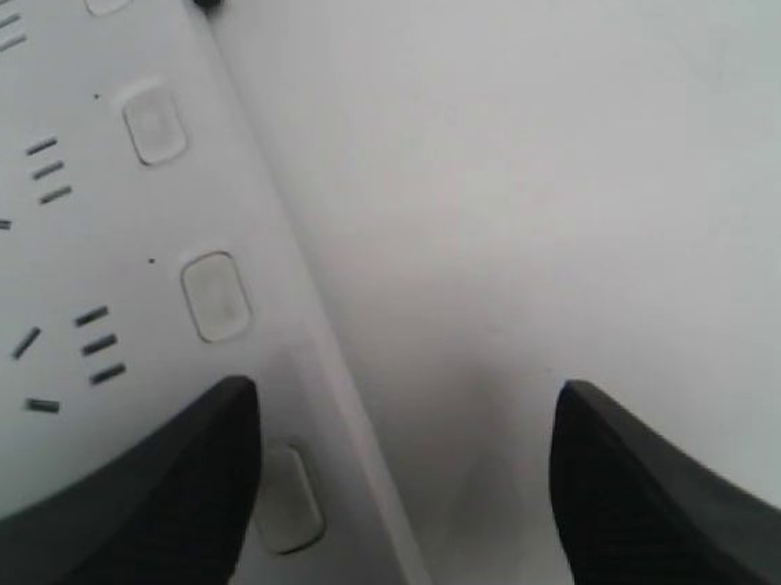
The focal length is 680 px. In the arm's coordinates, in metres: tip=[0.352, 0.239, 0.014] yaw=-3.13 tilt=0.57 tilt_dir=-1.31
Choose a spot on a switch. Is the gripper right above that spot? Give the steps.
Switch: pixel (289, 497)
Where the gripper would land: (421, 453)
Offset right in the picture ~ -0.021 m
Offset up in the picture ~ -0.007 m
Picture right, in the arm's axes = (cos(yaw), sin(yaw)) = (cos(-3.13), sin(-3.13)) = (-1.000, -0.012)
Picture up, in the arm's axes = (-sin(yaw), cos(yaw)) = (0.012, -1.000)
Move = offset right * picture right + offset up * picture up = -0.021 * (-1.000, -0.012) + (-0.007) * (0.012, -1.000) = (0.021, 0.007) m
Target = tip + move = (0.352, 0.239) + (0.021, 0.007) = (0.373, 0.246) m
Distance to move = sqrt(0.021**2 + 0.007**2) = 0.022 m
Lined up (within 0.02 m)? 0.022 >= 0.02, so no
